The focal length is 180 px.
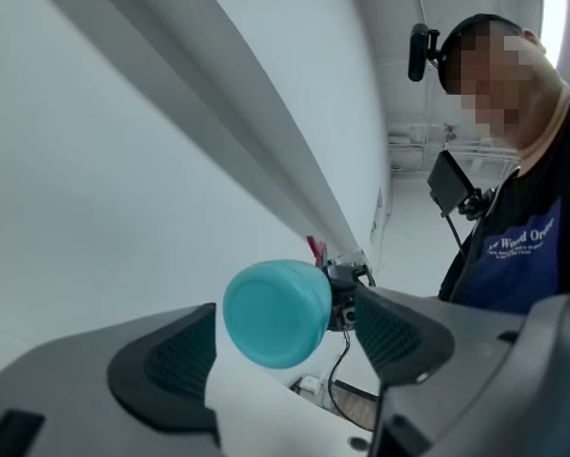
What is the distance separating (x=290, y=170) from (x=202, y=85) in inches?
15.98

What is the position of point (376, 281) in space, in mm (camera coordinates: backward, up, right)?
(-2209, -713, 1188)

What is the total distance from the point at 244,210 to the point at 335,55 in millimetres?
727

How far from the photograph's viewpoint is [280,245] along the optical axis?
2.434ft

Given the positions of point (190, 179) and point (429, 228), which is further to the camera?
point (429, 228)

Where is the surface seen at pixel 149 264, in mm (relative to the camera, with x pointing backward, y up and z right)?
(-349, -88, -301)

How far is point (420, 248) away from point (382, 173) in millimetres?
1192

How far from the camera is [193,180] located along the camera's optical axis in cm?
39.7

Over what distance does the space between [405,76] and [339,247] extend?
6.023 feet

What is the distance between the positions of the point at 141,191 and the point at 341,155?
0.695 metres

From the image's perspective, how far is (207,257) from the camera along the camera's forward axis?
18.59 inches

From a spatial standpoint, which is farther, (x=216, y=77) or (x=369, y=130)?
(x=369, y=130)

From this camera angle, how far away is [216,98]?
1.259 feet

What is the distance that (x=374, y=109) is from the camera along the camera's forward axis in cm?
115.0

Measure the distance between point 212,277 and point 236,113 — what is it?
1.567 ft

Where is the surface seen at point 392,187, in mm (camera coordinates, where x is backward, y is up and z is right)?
(-2573, 614, 1714)

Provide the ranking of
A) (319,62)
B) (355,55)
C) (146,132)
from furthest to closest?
(355,55) → (319,62) → (146,132)

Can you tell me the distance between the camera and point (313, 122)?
468 mm

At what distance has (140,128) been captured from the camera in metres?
0.272

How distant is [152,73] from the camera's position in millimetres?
246

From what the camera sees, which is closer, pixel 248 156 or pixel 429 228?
pixel 248 156

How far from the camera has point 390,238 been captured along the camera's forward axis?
2.321m

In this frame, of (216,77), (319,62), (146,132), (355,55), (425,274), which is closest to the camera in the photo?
(146,132)
